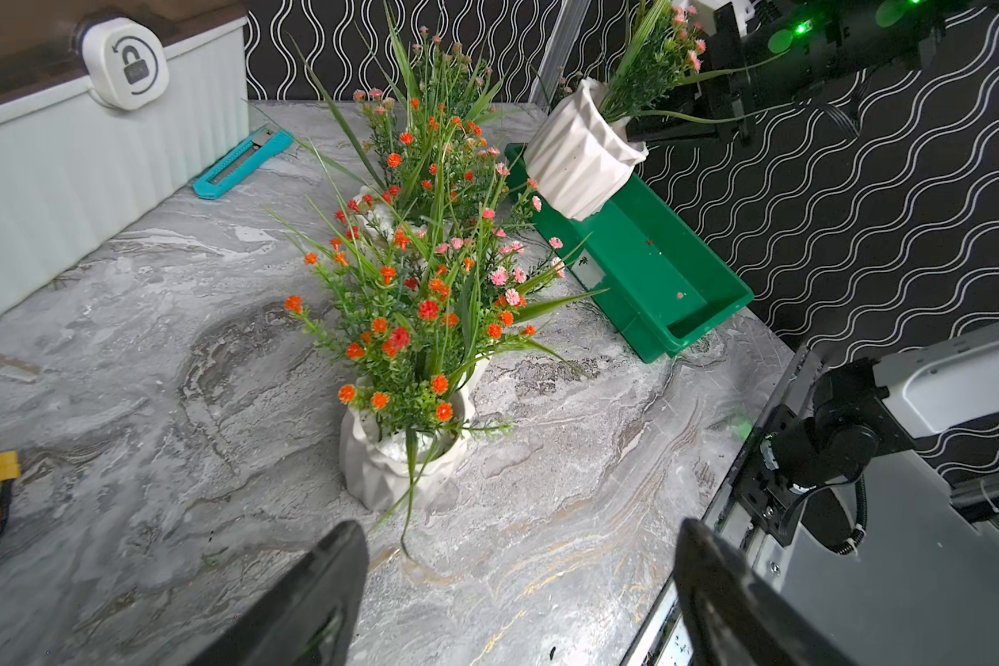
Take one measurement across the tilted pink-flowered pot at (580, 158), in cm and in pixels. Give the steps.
Physical size: about 8.4 cm
Edges: (548, 117), (621, 187)
Size in the image = sqrt((621 - 548)^2 + (187 - 117)^2) = 101 px
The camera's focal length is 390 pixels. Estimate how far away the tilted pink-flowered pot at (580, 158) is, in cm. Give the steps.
Depth = focal length * physical size / size in the image = 390 * 8.4 / 101 = 32.4 cm
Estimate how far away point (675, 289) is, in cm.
63.3
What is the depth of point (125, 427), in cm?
25.8
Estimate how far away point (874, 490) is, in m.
0.526
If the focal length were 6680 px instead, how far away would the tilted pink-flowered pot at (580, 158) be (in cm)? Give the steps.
Depth = focal length * physical size / size in the image = 6680 * 8.4 / 101 = 555.6 cm
